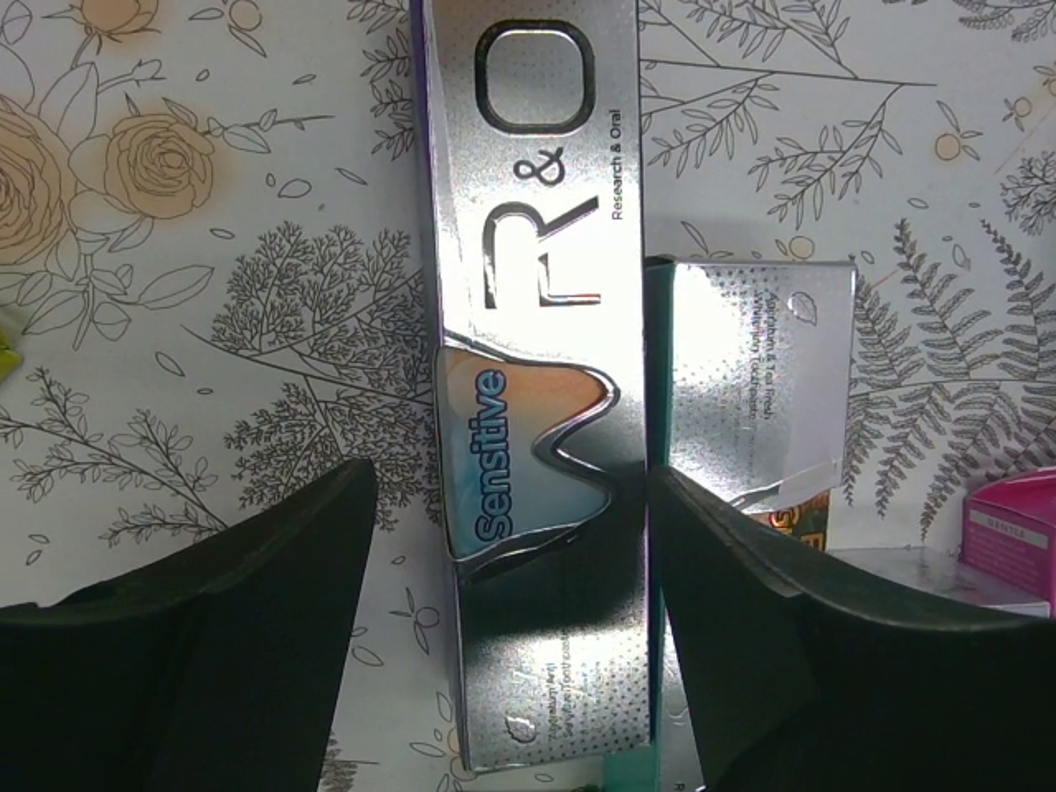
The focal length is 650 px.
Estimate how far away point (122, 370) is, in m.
0.17
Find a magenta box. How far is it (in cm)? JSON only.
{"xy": [1010, 515], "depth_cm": 19.2}
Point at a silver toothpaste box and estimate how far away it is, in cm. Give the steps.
Position in the image: (525, 94)
Edges: (435, 386), (643, 378)
Apparent size = sqrt((643 - 435)^2 + (386 - 378)^2) = 208 px
Real size: about 4.7 cm
Distance = focal length * real size / apparent size = 650 * 4.7 / 208 = 14.7 cm
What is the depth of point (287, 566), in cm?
9.6
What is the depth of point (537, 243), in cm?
14.1
